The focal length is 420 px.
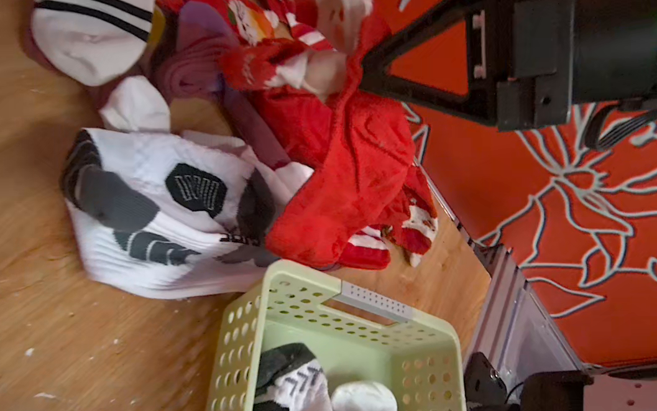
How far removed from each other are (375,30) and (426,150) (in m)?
0.458

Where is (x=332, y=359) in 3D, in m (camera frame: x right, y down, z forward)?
(0.004, 0.133, 0.376)

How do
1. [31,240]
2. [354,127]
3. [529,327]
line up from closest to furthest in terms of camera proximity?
1. [354,127]
2. [31,240]
3. [529,327]

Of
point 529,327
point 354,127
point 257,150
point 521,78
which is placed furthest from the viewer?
point 529,327

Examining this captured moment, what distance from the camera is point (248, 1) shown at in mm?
485

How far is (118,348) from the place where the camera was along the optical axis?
0.278 m

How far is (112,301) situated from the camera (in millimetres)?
288

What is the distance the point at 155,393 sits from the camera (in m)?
0.281

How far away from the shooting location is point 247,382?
0.241 metres

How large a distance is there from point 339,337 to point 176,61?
0.260 meters

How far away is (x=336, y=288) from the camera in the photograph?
0.307 m

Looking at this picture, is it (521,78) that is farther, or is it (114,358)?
(114,358)

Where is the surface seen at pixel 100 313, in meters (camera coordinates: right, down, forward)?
(-0.153, 0.069, 0.280)

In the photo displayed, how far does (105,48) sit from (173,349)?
0.206 m

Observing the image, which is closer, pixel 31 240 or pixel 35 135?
pixel 31 240

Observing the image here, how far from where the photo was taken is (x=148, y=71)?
1.115ft

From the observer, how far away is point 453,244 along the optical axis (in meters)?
0.585

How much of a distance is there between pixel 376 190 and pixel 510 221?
466 millimetres

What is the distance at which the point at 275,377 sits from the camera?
28.3 centimetres

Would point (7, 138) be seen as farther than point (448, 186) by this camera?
No

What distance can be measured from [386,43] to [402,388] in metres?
0.302

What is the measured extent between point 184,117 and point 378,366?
28.7cm

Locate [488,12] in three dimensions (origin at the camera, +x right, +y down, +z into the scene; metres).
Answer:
(0.074, -0.082, 0.196)
